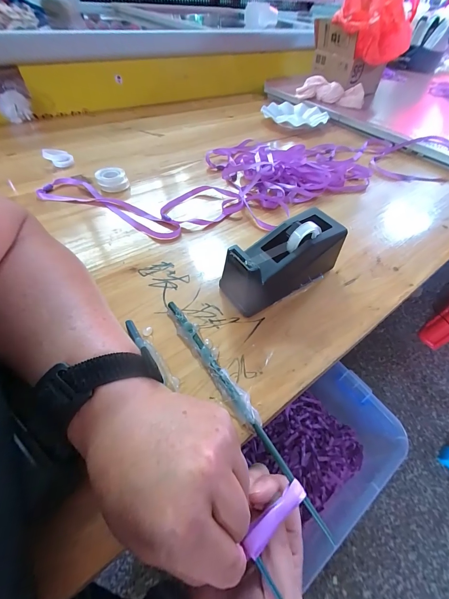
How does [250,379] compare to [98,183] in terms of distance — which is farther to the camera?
[98,183]

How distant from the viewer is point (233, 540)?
0.156 m

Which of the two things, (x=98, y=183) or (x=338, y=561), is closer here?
(x=98, y=183)

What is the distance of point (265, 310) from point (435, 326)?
3.611 feet

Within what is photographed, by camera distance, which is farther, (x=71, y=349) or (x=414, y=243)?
(x=414, y=243)

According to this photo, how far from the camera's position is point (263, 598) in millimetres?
185

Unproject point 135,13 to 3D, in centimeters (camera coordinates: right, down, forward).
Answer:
(-36.4, -120.7, 104.5)

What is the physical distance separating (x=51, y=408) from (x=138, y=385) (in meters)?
0.053

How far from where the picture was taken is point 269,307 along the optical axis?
310 mm

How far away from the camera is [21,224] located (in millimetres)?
260

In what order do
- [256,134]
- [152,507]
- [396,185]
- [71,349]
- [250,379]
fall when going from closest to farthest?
1. [152,507]
2. [71,349]
3. [250,379]
4. [396,185]
5. [256,134]

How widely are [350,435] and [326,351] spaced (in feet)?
2.152

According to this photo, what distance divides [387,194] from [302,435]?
646 mm

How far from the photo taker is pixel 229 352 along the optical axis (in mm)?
280

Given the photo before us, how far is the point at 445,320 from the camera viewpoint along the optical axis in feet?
3.265

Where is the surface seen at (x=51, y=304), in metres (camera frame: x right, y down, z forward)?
(-0.135, 0.001, 0.228)

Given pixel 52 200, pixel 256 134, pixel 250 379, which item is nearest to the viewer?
pixel 250 379

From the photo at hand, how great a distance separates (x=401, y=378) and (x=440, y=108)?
1.076 m

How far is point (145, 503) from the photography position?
149mm

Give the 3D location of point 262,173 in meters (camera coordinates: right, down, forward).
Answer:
(0.072, -0.232, 0.454)

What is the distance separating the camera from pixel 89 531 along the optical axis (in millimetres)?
206

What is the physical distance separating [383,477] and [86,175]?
87.0cm

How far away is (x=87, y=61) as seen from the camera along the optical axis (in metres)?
0.636
